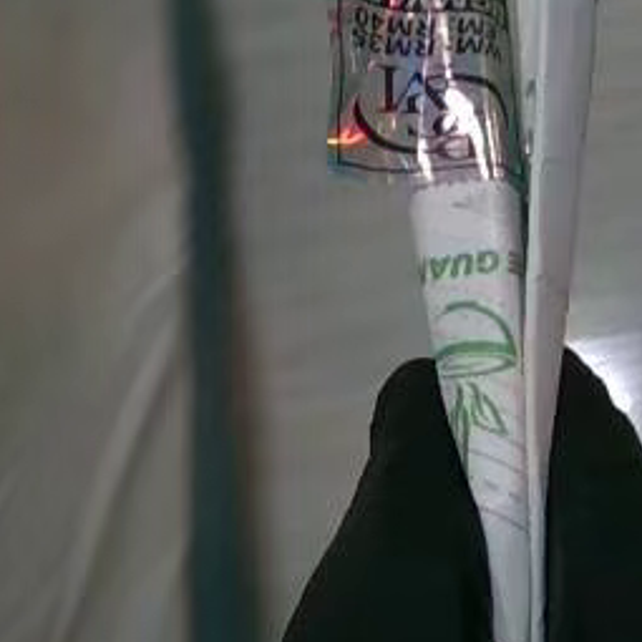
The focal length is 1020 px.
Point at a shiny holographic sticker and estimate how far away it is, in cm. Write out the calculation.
Pixel: (421, 46)
Endpoints: (336, 70), (512, 70)
Span in the image = 512 − 336 = 176 px
Physical span ≈ 1.6 cm
Distance from the camera = focal length × physical span / span in the image = 1020 × 1.6 / 176 = 9.3 cm
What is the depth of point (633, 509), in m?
0.070
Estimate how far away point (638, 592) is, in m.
0.065
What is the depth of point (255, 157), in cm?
87.4
